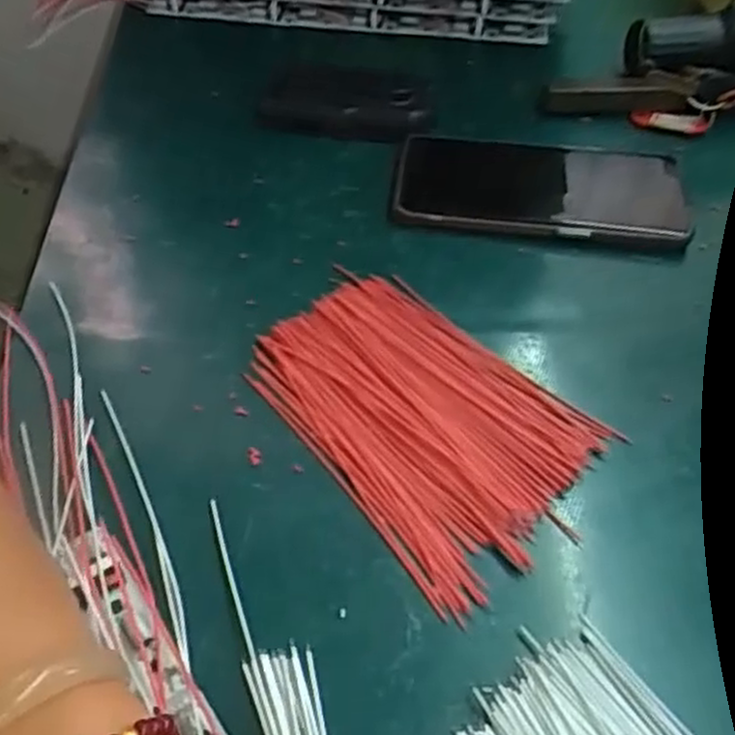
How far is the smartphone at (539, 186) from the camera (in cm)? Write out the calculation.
Edges: (394, 180), (687, 204)
Physical size parallel to the image plane ≈ 16.8 cm
Size in the image = √((687 − 394)² + (204 − 180)²) = 294 px
Focal length ≈ 770 px
Depth = focal length × physical size / size in the image = 770 × 16.8 / 294 = 44.0 cm
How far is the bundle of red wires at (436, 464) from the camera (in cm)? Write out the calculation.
Edges: (313, 303), (530, 566)
Physical size parallel to the image plane ≈ 15.1 cm
Size in the image = √((530 − 313)² + (566 − 303)²) = 341 px
Depth = focal length × physical size / size in the image = 770 × 15.1 / 341 = 34.1 cm
